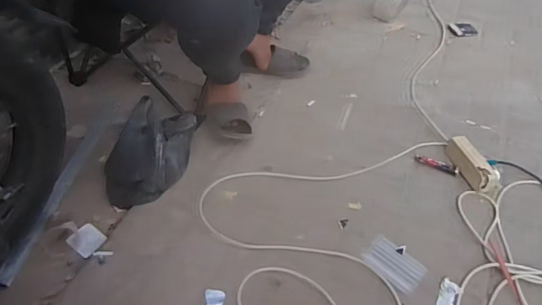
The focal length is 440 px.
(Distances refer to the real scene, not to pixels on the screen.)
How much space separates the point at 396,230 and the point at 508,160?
44.7 cm

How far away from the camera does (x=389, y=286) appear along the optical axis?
0.929m

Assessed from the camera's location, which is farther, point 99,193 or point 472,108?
point 472,108

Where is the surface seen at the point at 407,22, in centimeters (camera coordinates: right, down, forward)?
(52.7, -50.1, 168.7)

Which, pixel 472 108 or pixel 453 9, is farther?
pixel 453 9

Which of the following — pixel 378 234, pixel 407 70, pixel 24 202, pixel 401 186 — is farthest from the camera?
pixel 407 70

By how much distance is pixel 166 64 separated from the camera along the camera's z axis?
1.382 meters

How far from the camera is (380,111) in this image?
4.252ft

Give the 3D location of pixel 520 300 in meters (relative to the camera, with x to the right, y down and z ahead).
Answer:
(0.525, 0.311, 0.924)

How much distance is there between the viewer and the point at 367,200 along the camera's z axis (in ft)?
3.542

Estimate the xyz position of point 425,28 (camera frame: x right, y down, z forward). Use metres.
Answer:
(0.589, -0.472, 1.665)

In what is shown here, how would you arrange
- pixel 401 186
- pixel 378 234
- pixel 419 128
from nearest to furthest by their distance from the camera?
1. pixel 378 234
2. pixel 401 186
3. pixel 419 128

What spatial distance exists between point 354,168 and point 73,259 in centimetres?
69.9

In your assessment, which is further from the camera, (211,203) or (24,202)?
(211,203)

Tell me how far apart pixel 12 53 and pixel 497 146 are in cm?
120.6

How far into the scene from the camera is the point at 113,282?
89.5 centimetres

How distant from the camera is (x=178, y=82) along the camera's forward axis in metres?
1.368

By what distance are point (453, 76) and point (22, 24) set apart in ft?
4.262

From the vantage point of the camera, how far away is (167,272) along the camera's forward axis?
0.911 m

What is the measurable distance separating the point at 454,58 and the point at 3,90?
1.361 metres

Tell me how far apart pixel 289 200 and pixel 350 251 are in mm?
189

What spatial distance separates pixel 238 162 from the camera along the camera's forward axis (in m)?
1.185

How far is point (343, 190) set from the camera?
110.8 centimetres
